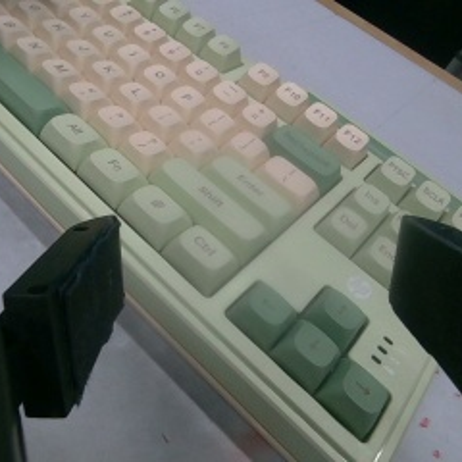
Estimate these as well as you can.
(1) Should someone behind the camera, looking the same way, grab the keyboard at (147, 129) with their left or right hand if they want to reach across their body?
Solution: right
(2) If a banner gradually covered the image from the top down, which of the long space bar or the Ctrl key at (199, 255) would be hidden first?
Solution: the long space bar
(3) To wedge a folded napkin into the gap between the long space bar and the Ctrl key at (199, 255), which side of the Ctrl key at (199, 255) should it go against, from the camera's view: right or left?
Solution: left
(4) From the camera's view, is it untrue that the long space bar is not to the left of the Ctrl key at (199, 255)?
Solution: yes
